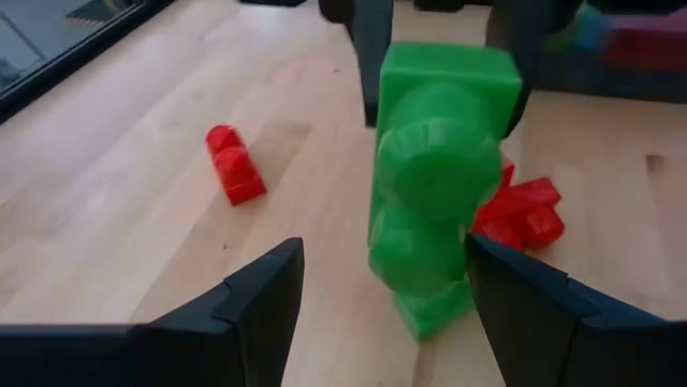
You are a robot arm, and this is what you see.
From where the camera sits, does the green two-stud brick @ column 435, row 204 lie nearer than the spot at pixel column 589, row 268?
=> yes
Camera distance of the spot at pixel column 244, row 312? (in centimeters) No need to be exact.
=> It's about 6 centimeters away.
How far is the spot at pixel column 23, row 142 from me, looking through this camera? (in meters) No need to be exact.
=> Somewhere near 0.37 meters.
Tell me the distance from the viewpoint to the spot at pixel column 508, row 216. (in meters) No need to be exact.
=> 0.23 meters.
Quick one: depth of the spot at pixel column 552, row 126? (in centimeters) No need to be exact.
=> 32 centimeters or so.
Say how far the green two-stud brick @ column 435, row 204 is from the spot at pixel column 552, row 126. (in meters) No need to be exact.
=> Straight line: 0.31 meters.
